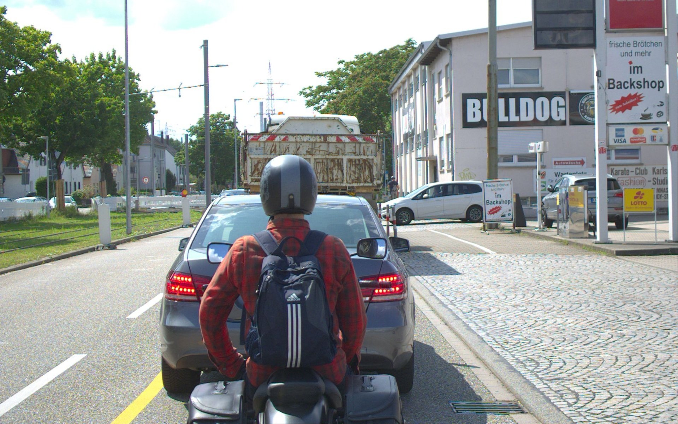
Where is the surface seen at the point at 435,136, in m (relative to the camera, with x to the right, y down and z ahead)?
(5.05, -3.63, 61.95)

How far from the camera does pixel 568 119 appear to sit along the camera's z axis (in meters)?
49.6

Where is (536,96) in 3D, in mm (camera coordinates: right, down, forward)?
(8194, -4497, 49567)

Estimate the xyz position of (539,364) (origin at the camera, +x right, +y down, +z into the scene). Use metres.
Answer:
(1.71, 1.32, 10.23)

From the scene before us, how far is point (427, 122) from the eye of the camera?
6802 cm

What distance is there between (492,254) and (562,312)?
10.8 meters

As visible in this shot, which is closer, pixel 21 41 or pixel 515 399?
pixel 515 399

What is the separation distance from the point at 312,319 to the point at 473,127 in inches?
1790

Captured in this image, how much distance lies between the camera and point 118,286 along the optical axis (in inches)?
732

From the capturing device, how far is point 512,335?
12.1m

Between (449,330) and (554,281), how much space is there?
5.41 metres

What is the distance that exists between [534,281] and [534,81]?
107 feet

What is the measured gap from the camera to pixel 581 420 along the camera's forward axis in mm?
7836

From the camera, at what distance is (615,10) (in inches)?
1001

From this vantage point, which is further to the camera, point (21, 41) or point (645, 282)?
point (21, 41)

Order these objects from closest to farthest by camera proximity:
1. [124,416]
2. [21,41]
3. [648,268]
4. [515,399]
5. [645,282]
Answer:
[124,416]
[515,399]
[645,282]
[648,268]
[21,41]

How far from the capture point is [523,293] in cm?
1661

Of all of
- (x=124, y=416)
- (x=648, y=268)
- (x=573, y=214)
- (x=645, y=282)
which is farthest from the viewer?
(x=573, y=214)

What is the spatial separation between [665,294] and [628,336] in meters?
4.17

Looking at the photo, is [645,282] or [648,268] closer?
[645,282]

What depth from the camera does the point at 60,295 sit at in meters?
17.4

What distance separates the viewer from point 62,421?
8.03 m

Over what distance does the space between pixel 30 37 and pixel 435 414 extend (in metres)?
57.6
